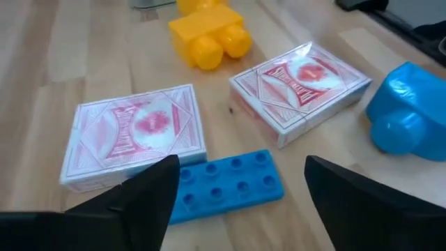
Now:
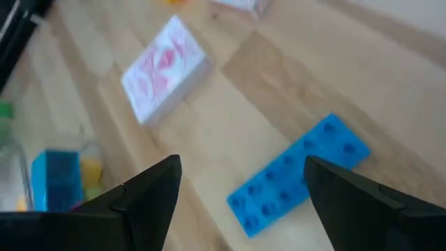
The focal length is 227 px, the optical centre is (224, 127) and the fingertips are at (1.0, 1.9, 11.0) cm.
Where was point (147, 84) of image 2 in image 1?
[108, 134]
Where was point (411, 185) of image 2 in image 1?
out of view
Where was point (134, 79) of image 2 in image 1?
[94, 116]
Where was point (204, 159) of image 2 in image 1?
out of view
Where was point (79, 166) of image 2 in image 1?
out of view
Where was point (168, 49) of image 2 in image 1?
[163, 113]
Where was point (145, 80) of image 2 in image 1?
[109, 128]
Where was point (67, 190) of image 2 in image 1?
out of view
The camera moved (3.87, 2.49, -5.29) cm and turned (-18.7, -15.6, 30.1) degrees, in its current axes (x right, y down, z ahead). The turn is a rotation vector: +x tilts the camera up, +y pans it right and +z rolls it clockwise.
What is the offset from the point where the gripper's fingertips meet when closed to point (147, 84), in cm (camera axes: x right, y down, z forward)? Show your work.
Match in image 1: (108, 134)
Lens distortion: small
Without the rotation = (108, 134) rotated by (18.7, 15.6, -30.1) degrees = (174, 102)
Parallax in x = 174 - 147 = 27 px
Pixels from centre = 174 - 224 = -50 px
Depth = (focal length * move right - pixels from centre * move ahead) / parallax = (227 * 3.87 - (-50) * (-5.29)) / 27 = (878.49 - 264.5) / 27 = 613.99 / 27 = 22.7 cm
Right of the camera = (x - centre x) * depth / focal length = (147 - 224) * 22.7 / 227 = -7.7 cm
Down from the camera = (y - centre y) * depth / focal length = (84 - 127) * 22.7 / 227 = -4.3 cm
From the fingertips = (right, down, depth) - fingertips = (-7.7, -4.3, 22.7) - (1.0, 1.9, 11.0) = (-8.7, -6.2, 11.7) cm
Between the fingers? no
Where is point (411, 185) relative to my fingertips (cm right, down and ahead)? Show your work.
Match in image 1: out of view, so can't triangulate
Depth by eye ≈ 12.4 cm
Right of the camera ≈ 10.4 cm
Down from the camera ≈ 3.2 cm
From the fingertips = (right, down, depth) - fingertips = (10.4, 3.2, 12.4) - (1.0, 1.9, 11.0) = (9.4, 1.3, 1.4) cm
Between the fingers? no
